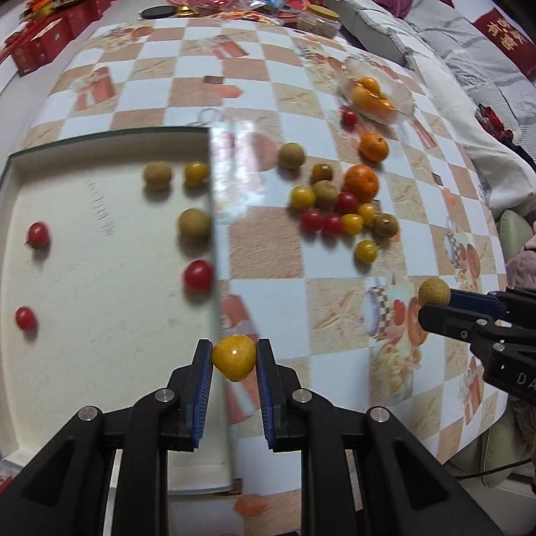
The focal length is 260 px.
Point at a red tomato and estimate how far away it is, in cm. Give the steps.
Location: (198, 274)
Edges: (198, 259), (198, 291)
Apparent span = 291 - 259 = 32 px
True span ≈ 2.3 cm
Distance = focal length · true span / apparent span = 260 · 2.3 / 32 = 18.7 cm
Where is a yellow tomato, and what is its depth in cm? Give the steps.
Location: (233, 354)
Edges: (220, 370), (251, 339)
Apparent span = √((251 - 220)² + (370 - 339)²) = 44 px
True span ≈ 2.0 cm
Distance = focal length · true span / apparent span = 260 · 2.0 / 44 = 11.8 cm
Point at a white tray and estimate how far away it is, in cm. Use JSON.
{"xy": [118, 323], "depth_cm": 17.8}
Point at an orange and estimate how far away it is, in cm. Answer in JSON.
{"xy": [375, 149], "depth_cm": 22.9}
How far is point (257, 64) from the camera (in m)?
0.26
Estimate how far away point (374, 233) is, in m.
0.23
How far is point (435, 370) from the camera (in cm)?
21.3
